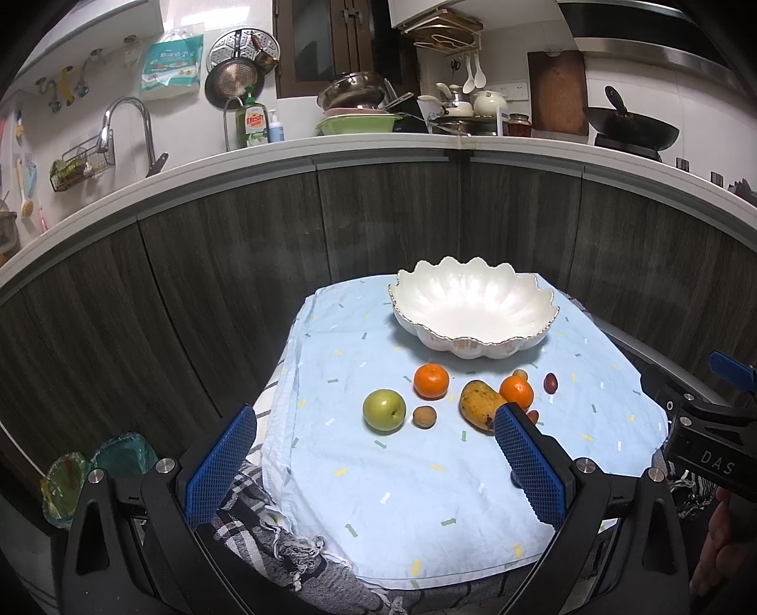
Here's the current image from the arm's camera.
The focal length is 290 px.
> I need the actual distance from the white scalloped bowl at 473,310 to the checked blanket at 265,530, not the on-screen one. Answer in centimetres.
47.9 cm.
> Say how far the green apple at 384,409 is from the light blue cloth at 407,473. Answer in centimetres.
7.3 cm.
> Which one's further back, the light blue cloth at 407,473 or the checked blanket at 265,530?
The light blue cloth.
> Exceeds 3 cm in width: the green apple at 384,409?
Yes.
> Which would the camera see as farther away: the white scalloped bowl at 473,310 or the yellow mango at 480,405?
The white scalloped bowl.
